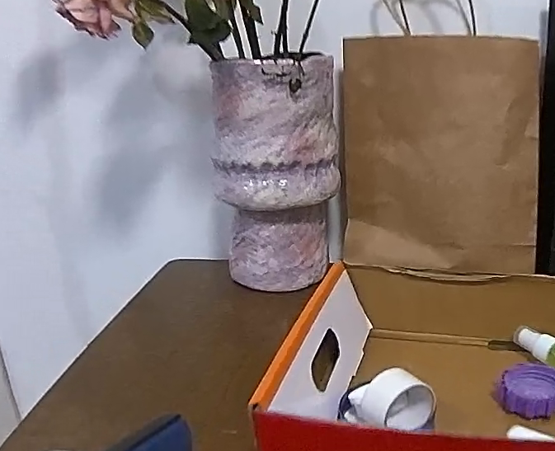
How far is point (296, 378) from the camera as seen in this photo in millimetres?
381

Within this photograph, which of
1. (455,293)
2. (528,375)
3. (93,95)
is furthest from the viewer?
(93,95)

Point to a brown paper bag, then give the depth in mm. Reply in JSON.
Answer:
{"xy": [443, 154], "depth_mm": 608}

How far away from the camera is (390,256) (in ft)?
2.124

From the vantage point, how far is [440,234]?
0.625 metres

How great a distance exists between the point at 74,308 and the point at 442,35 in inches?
24.32

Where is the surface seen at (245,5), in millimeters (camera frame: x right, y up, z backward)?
(-34, 197, -530)

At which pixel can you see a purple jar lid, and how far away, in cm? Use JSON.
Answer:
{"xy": [531, 389], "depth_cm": 40.3}

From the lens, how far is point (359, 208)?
26.23 inches

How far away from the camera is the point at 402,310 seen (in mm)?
524

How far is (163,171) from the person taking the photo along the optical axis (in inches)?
29.98

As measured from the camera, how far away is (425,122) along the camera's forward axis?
61.1 centimetres

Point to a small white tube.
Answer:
[529, 434]

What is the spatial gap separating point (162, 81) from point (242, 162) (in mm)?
204

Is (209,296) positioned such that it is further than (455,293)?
Yes

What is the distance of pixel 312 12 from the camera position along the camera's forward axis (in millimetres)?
651

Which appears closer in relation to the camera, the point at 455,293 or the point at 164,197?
the point at 455,293

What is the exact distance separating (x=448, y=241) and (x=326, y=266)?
0.455 ft

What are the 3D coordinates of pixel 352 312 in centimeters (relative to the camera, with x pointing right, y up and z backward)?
(6.2, -7.3, -51.1)

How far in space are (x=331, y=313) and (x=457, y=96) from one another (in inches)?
10.73
